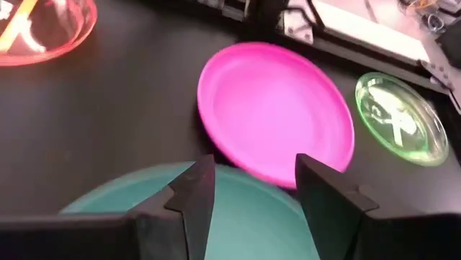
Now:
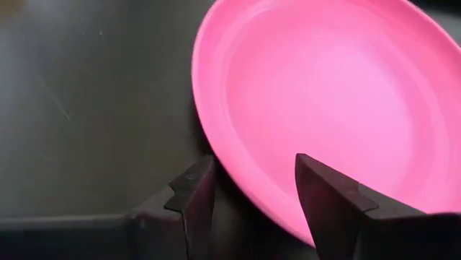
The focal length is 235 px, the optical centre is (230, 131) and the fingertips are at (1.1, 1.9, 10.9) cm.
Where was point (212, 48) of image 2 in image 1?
[208, 83]
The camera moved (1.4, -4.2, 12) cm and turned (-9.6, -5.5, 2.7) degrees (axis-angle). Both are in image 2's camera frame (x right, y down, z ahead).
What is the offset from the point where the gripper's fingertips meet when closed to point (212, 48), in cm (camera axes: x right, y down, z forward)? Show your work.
Match in image 1: (208, 83)
Lens distortion: too large to triangulate
Estimated depth ≈ 13.6 cm
Right of the camera = (x - centre x) · depth / focal length = (212 - 230) · 13.6 / 235 = -1.0 cm
Down from the camera = (y - centre y) · depth / focal length = (48 - 131) · 13.6 / 235 = -4.8 cm
From the fingertips = (right, down, depth) - fingertips = (-1.0, -4.8, 13.6) - (1.1, 1.9, 10.9) = (-2.1, -6.7, 2.7) cm
If I closed now, would that point be between the fingertips? no
